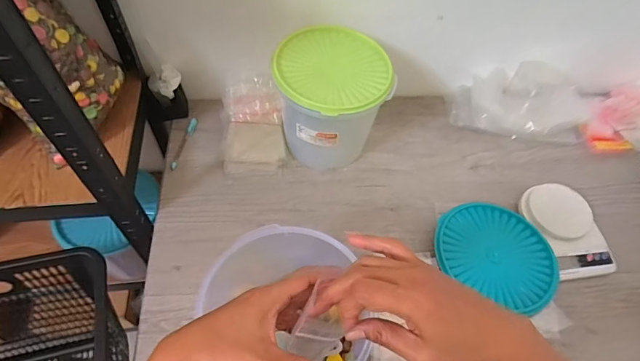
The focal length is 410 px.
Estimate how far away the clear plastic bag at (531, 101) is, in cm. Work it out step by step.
Opposite edges: (449, 94), (591, 113)
Physical size: about 31.0 cm
Size in pixels = sqrt((591 - 449)^2 + (113 - 94)^2) = 143 px
Depth = focal length * physical size / size in pixels = 410 * 31.0 / 143 = 88.9 cm
